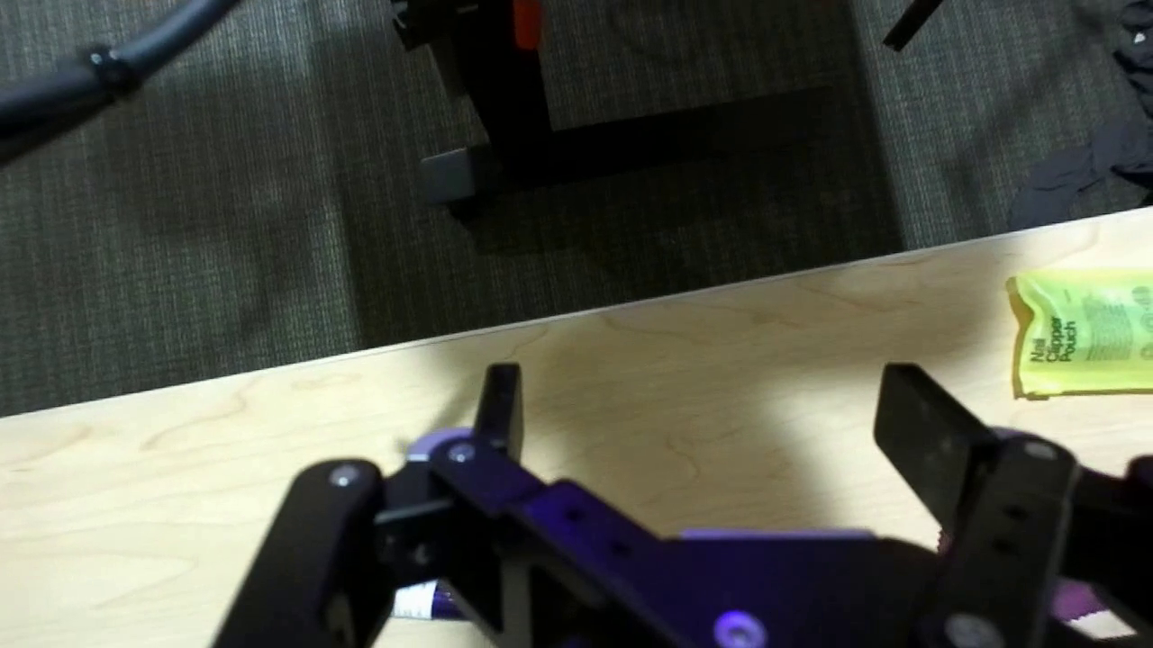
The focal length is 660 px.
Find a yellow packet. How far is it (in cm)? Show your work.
Position in the image: (1086, 336)
Edge pixels: (1083, 270), (1083, 391)
Span in the image = 391 - 270 = 121 px
Actual span ~ 6.2 cm
Distance from the camera = focal length * actual span / span in the image = 660 * 6.2 / 121 = 33.8 cm
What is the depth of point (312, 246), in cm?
115.0
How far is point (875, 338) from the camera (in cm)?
33.9
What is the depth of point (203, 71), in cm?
116.8
